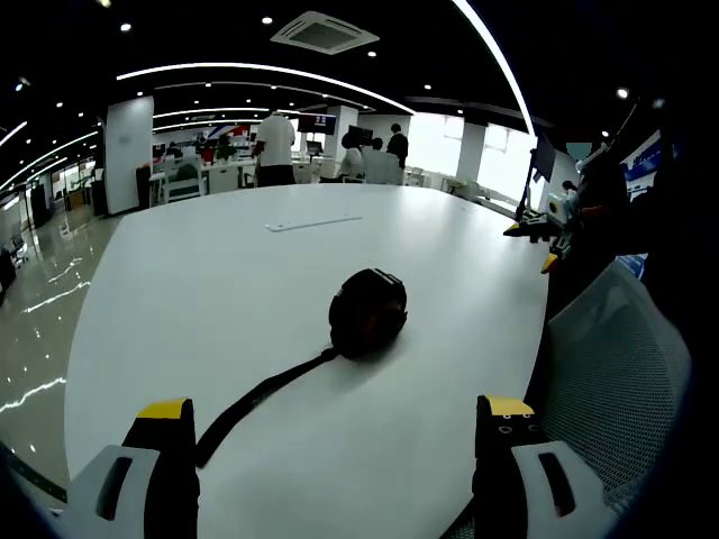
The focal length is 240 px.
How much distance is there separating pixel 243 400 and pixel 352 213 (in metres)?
0.648

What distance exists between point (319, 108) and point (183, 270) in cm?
777.2

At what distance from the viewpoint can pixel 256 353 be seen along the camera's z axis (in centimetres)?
23.9

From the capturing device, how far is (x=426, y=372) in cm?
24.4

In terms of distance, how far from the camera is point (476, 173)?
188.42 inches

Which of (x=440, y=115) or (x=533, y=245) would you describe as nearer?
(x=533, y=245)

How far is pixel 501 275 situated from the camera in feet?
1.608

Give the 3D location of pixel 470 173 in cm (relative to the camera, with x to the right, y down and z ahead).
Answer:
(304.4, -277.4, 491.6)

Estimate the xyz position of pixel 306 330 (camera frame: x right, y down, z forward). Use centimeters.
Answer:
(-5.0, 5.5, 28.0)

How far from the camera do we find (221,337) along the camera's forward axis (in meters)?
0.249

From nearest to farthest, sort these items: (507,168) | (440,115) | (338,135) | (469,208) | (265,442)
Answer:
(265,442), (469,208), (507,168), (440,115), (338,135)

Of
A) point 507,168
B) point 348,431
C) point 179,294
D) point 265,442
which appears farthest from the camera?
point 507,168

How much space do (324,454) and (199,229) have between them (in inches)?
23.07

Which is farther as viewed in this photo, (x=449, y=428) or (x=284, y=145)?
(x=284, y=145)

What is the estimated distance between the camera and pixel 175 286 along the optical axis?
0.311 m

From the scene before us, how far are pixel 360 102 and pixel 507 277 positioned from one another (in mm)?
6945

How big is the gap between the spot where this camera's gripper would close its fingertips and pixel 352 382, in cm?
11.7

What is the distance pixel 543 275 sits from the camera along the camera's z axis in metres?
0.544

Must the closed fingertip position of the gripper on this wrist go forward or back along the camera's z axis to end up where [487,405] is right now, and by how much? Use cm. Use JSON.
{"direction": "back", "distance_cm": 3.1}

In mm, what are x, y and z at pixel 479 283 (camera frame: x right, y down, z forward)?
(269, -2, 438)

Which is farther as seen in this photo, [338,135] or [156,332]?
[338,135]

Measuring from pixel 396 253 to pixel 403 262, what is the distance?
0.138ft

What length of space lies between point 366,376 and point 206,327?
202mm

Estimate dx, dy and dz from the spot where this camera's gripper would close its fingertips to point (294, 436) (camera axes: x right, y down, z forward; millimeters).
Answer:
(-49, 70, 54)

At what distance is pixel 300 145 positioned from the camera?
5196 millimetres

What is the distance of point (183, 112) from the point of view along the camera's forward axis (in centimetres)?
404.4

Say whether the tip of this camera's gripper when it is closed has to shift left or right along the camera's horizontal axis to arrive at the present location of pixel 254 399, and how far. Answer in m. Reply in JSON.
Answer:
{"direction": "left", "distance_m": 0.089}
